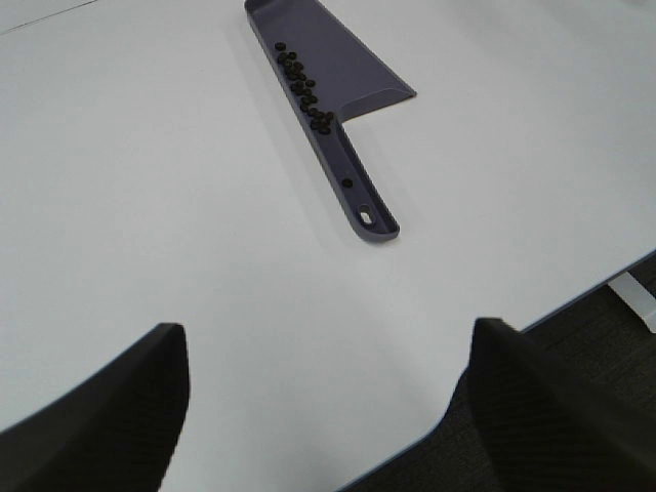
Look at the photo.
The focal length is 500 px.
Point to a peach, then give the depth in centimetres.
not in this picture
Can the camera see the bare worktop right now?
yes
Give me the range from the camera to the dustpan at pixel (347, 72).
47.8 centimeters
